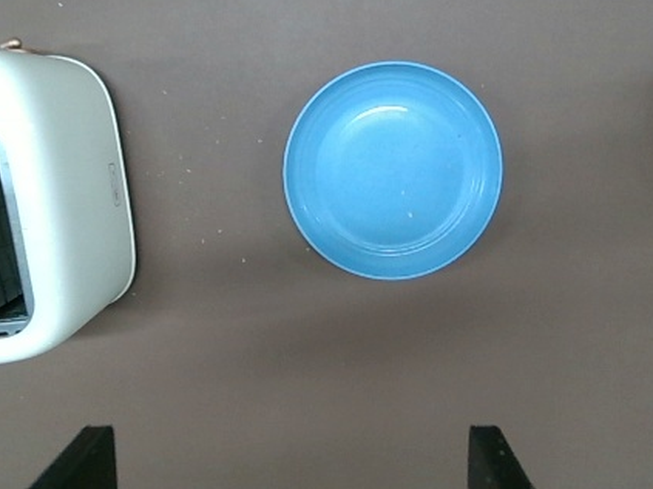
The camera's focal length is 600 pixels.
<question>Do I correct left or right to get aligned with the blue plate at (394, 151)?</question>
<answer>I'm going with right.</answer>
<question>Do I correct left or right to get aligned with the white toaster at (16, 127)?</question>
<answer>I'm going with left.</answer>
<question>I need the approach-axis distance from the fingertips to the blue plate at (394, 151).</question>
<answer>The blue plate at (394, 151) is 40.0 centimetres ahead.</answer>
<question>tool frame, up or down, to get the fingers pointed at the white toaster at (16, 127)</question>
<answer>It's up in the gripper's frame.</answer>
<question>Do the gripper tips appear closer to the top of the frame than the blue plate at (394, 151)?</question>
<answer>No.</answer>
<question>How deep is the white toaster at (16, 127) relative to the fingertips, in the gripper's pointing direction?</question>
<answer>23.9 centimetres in the pointing direction.</answer>
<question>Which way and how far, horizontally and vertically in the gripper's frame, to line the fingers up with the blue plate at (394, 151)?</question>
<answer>Shift 6.7 centimetres to the right and 8.3 centimetres up.</answer>
